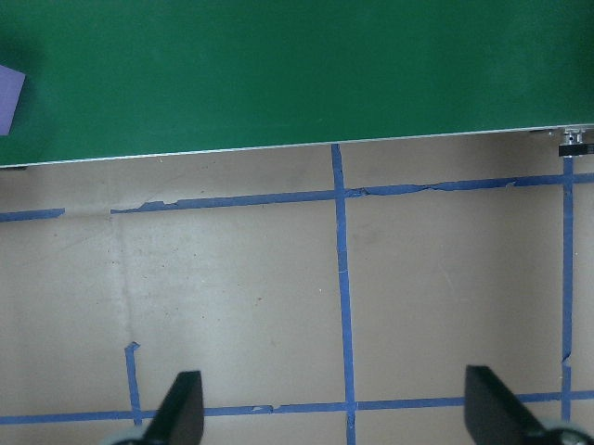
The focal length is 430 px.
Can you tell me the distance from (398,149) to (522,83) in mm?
129

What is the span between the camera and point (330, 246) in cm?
46.7

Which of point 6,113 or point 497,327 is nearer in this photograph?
point 6,113

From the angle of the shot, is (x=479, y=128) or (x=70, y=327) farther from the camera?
(x=70, y=327)

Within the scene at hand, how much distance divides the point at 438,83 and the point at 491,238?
18.3 cm

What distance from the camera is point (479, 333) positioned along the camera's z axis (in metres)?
0.471

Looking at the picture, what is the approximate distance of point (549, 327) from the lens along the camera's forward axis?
0.468m

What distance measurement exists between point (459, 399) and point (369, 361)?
0.110 metres

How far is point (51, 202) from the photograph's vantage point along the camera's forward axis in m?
0.474

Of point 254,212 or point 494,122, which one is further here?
point 254,212

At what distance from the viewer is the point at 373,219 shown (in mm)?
462

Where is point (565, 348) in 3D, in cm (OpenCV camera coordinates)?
(29.1, 13.9, 47.0)

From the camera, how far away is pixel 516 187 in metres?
0.453

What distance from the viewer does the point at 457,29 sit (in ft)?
1.212

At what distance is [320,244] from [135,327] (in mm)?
231

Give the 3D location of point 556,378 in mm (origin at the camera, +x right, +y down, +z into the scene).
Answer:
(283, 174, 474)

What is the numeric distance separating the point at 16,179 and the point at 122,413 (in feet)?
0.956

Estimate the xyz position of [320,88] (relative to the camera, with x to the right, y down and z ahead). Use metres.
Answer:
(0.018, -0.118, 0.378)

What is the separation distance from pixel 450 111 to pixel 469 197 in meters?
0.117

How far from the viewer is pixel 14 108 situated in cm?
38.8

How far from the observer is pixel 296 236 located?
467mm
